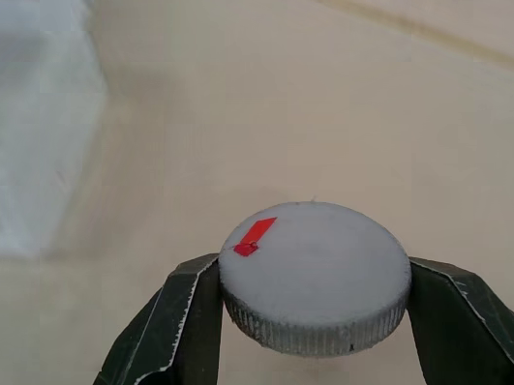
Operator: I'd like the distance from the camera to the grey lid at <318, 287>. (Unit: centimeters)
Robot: 8.5 cm
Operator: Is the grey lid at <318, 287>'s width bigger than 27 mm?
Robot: yes
